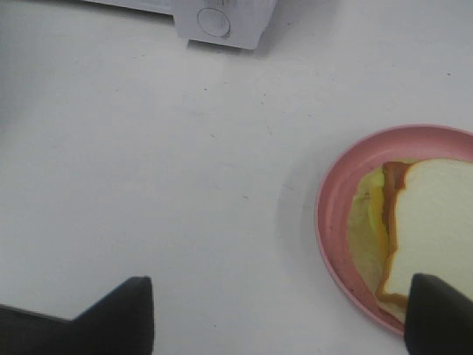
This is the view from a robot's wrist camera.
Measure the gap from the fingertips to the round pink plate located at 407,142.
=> 0.339 m
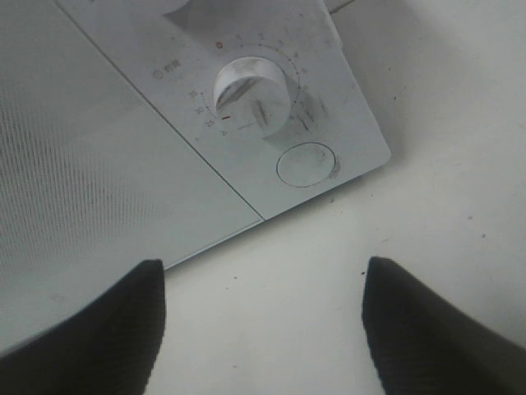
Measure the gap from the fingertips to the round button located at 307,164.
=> 0.135 m
